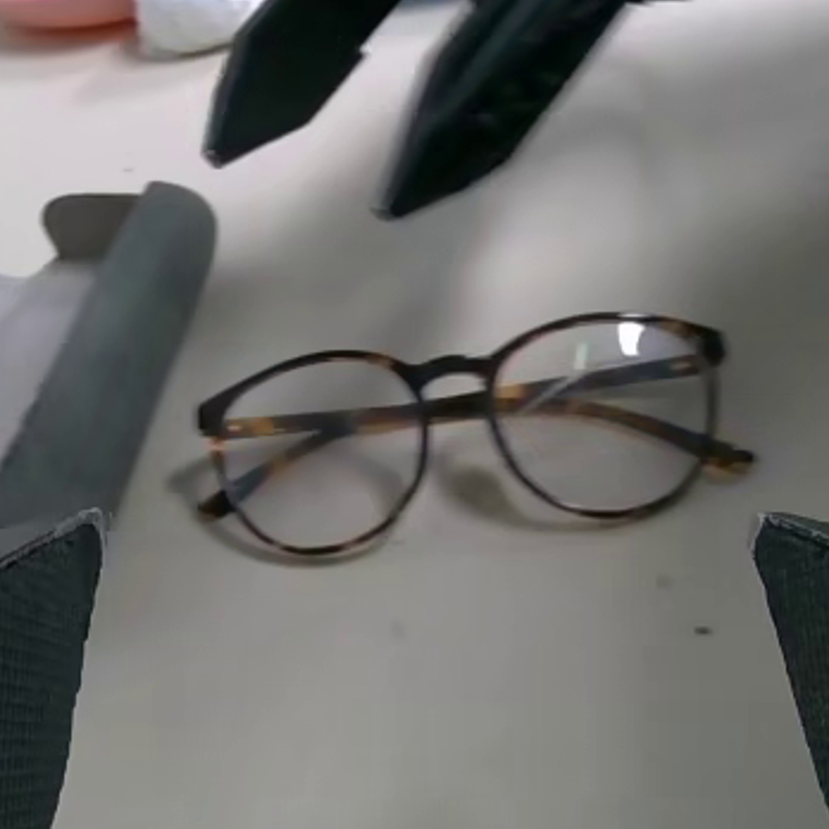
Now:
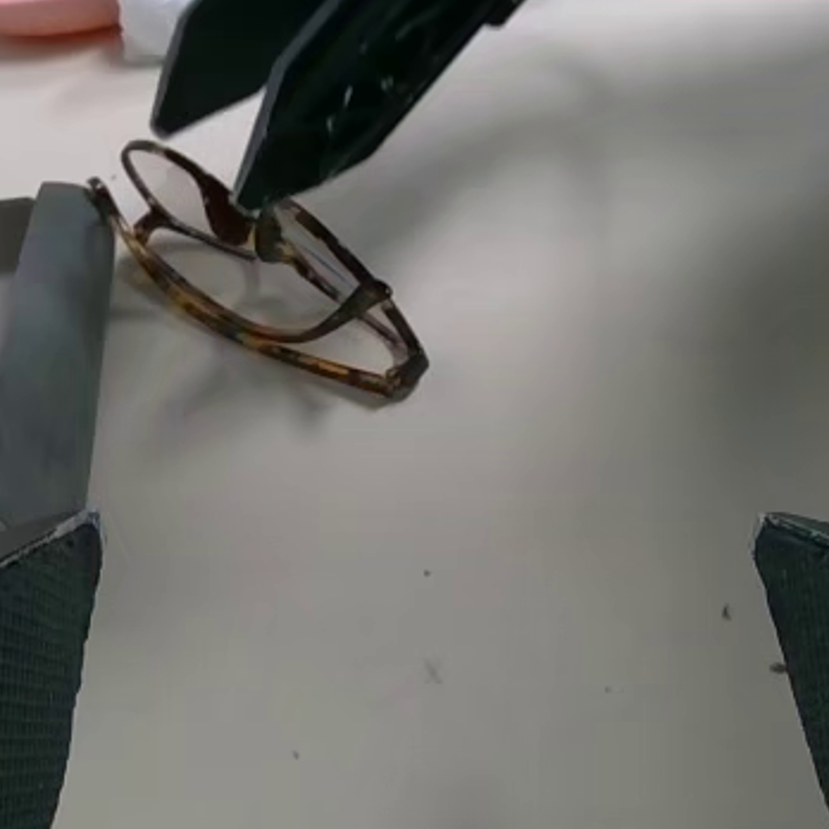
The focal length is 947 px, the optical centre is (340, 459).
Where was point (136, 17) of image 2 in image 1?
[153, 14]
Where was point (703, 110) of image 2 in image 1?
[681, 113]
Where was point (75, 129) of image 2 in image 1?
[105, 122]
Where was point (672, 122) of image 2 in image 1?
[651, 125]
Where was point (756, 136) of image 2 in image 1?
[727, 140]
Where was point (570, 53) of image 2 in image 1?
hidden
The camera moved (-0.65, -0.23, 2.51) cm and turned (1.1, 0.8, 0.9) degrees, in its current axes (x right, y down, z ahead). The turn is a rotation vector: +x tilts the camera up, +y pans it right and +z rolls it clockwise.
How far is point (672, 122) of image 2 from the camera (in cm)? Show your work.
In image 1: (651, 125)
Lens distortion: small
Without the rotation = (651, 125) rotated by (-1.1, -0.8, -0.9) degrees = (629, 142)
Disparity in x = 629 - 672 = -43 px
Pixels from centre = 629 - 340 = 289 px
Depth = (focal length × move right - pixels from centre × move ahead) / disparity = (947 × (-0.65) - 289 × 2.51) / (-43) = (-615.55 - 725.39) / (-43) = -1340.94 / (-43) = 31.2 cm
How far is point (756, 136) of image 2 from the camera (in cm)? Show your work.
In image 1: (727, 140)
Lens distortion: small
Without the rotation = (727, 140) rotated by (-1.1, -0.8, -0.9) degrees = (704, 156)
Disparity in x = 704 - 756 = -52 px
Pixels from centre = 704 - 340 = 364 px
Depth = (focal length × move right - pixels from centre × move ahead) / disparity = (947 × (-0.65) - 364 × 2.51) / (-52) = (-615.55 - 913.64) / (-52) = -1529.19 / (-52) = 29.4 cm
